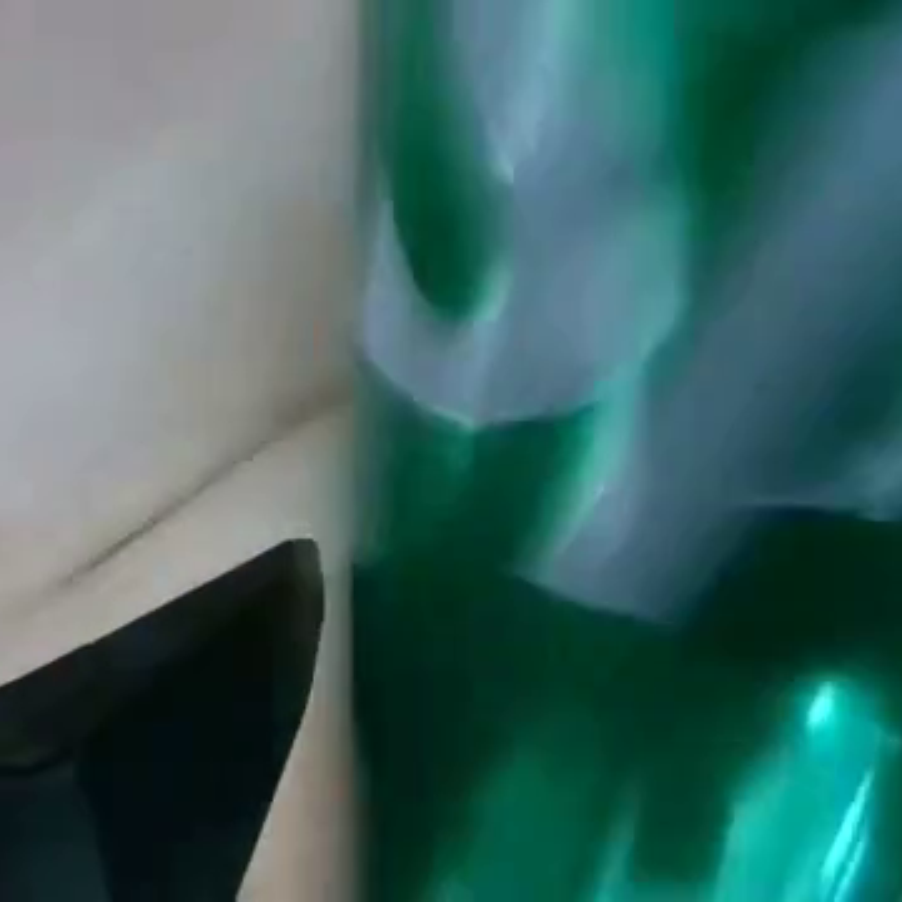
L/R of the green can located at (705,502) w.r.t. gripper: right
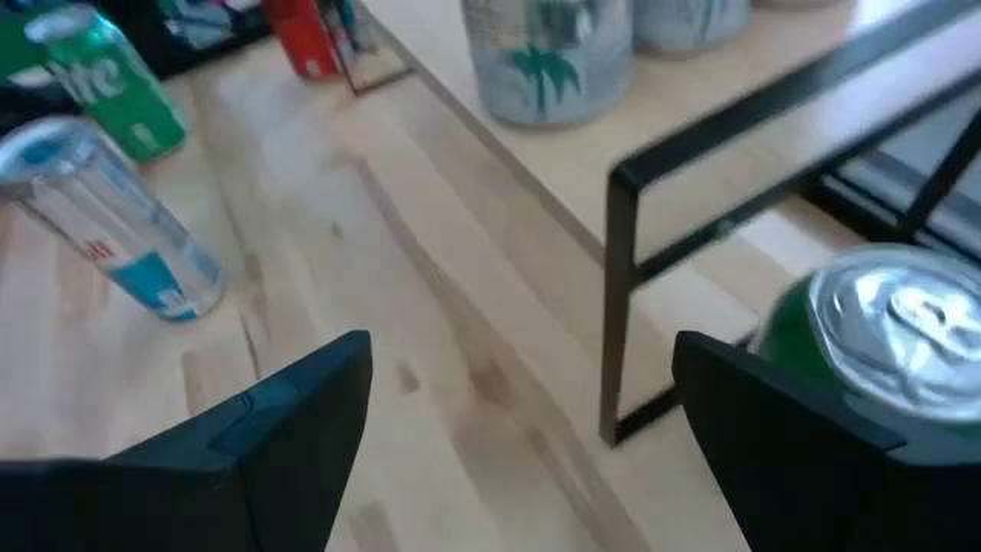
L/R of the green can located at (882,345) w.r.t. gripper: right
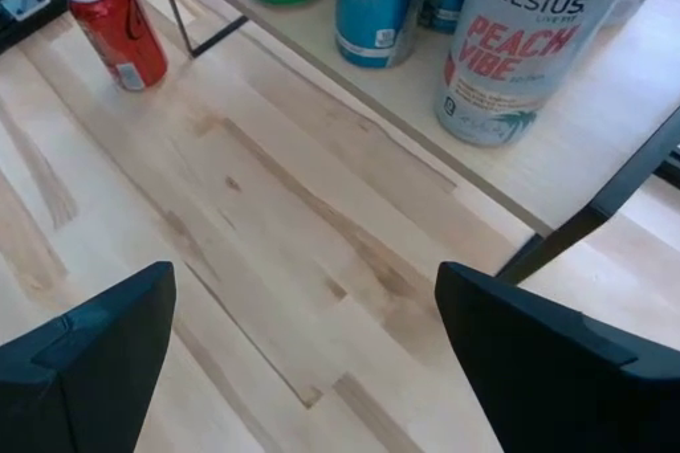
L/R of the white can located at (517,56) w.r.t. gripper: right
